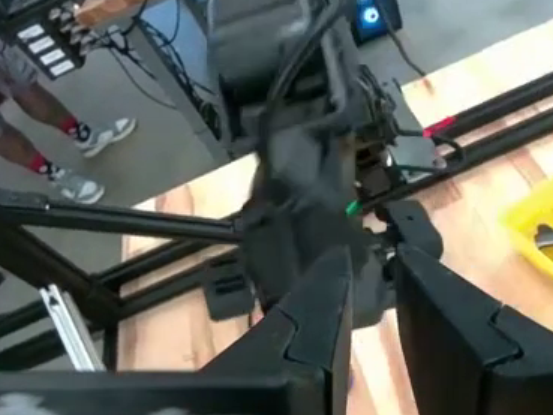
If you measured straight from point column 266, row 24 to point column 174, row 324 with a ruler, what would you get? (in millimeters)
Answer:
430 mm.
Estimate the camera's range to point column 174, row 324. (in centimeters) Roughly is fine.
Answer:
59 cm.
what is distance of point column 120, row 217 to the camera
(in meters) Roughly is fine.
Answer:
0.51 m.
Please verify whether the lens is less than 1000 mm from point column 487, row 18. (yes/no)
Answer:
No.
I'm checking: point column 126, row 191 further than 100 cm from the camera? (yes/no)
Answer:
Yes.
